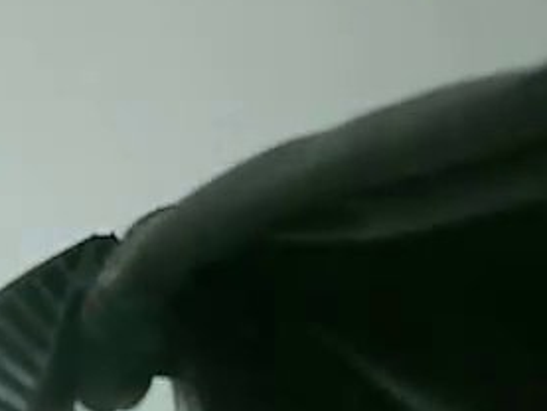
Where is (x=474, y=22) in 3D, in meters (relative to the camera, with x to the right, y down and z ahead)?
(0.128, -0.117, 0.578)

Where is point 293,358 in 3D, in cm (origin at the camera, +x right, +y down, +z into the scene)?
(0.2, 1.7, 10.5)

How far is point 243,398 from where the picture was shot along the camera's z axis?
98 mm

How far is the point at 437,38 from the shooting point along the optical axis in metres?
0.585

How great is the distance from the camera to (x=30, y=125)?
65.1cm

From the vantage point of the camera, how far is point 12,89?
25.22 inches

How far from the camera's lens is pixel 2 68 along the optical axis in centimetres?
63.5

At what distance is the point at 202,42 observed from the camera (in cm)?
60.6

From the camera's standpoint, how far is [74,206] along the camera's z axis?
0.675 metres

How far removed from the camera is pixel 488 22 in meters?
0.576

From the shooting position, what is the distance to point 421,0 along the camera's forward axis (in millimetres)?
576

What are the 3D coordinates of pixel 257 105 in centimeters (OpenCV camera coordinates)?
(-1.1, -6.9, 62.0)
